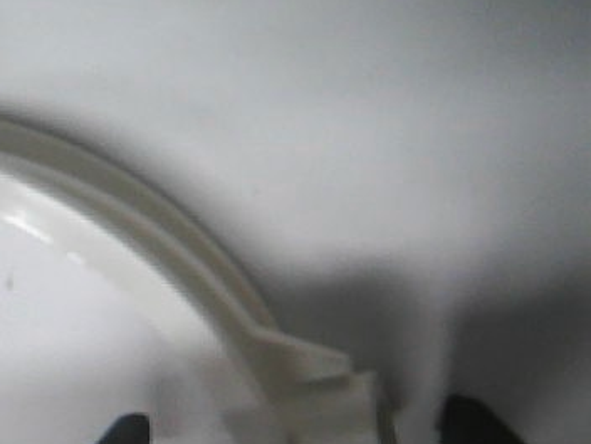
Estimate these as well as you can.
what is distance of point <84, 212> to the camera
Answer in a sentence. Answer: Its depth is about 9.5 cm.
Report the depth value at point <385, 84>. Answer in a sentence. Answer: I'd say 10.3 cm.
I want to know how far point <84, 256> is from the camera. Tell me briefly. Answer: Somewhere near 9.5 cm.
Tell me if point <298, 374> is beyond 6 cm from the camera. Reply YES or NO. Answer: YES.
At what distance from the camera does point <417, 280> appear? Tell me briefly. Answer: 10.9 cm from the camera.
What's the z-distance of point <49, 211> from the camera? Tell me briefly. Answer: 9.4 cm or so.
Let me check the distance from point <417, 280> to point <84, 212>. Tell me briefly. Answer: Looks like 4.4 cm.
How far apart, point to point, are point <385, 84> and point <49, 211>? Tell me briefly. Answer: Around 4.3 cm, point to point.
